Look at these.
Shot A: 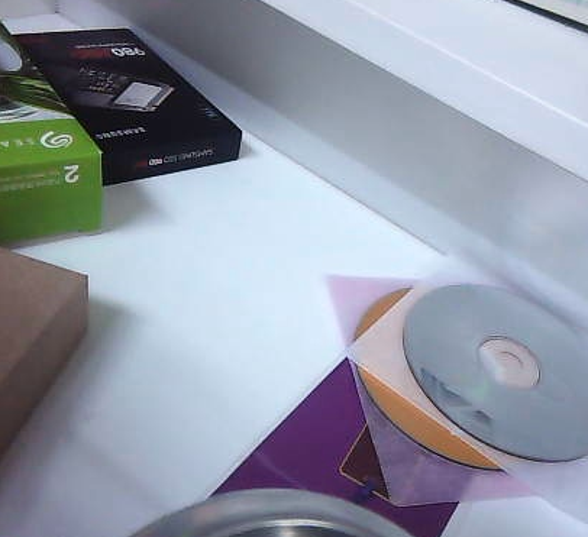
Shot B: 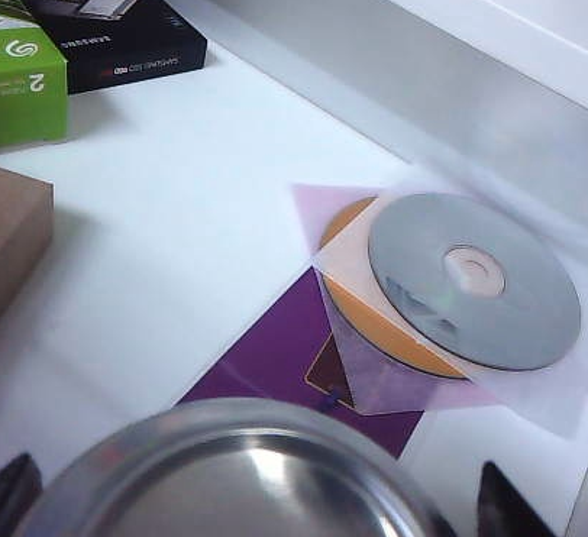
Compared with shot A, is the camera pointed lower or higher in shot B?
lower
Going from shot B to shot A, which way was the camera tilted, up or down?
up
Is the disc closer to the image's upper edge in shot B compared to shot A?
yes
